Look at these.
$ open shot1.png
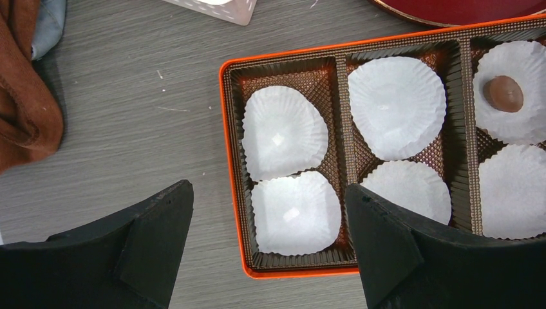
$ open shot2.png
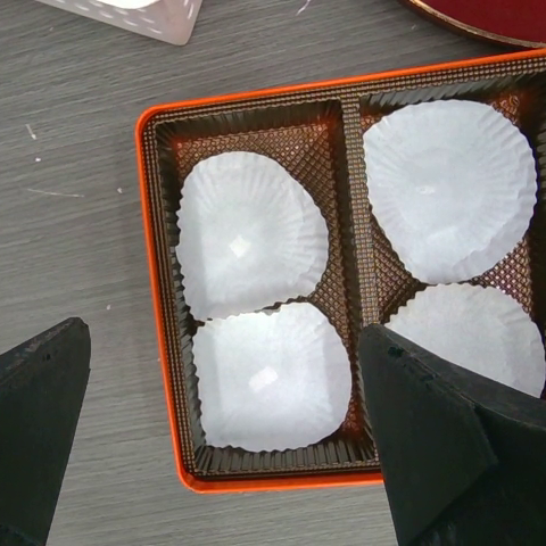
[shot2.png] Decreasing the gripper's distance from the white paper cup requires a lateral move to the right.
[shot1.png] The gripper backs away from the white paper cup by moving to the left.
